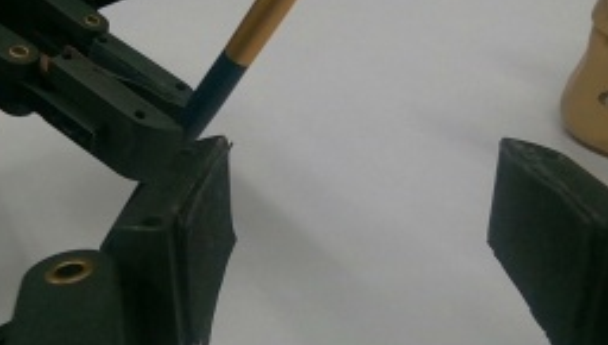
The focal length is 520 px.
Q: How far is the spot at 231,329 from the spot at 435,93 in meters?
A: 0.183 m
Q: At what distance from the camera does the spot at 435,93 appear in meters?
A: 0.308 m
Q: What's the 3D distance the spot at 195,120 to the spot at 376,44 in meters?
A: 0.253 m
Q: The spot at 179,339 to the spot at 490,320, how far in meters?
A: 0.153 m
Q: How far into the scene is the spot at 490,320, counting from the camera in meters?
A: 0.193 m
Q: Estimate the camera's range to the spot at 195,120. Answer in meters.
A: 0.140 m
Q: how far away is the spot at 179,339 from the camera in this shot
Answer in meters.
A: 0.071 m
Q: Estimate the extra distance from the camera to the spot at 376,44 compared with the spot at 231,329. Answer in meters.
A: 0.158 m
